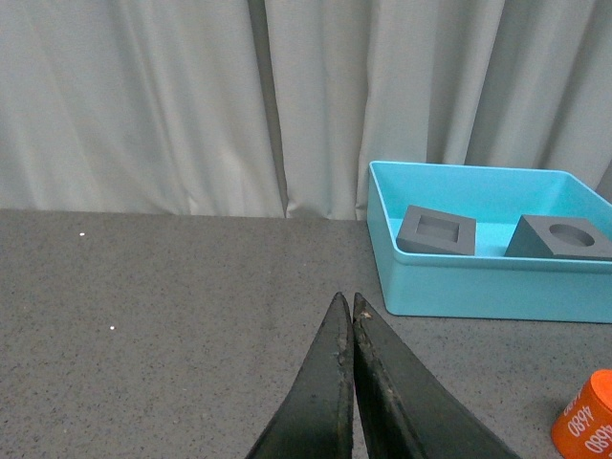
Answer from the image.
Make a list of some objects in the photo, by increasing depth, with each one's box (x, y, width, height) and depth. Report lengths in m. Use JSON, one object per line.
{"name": "gray foam block", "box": [396, 206, 80, 49], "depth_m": 0.485}
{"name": "gray foam block", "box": [505, 215, 107, 46], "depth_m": 0.487}

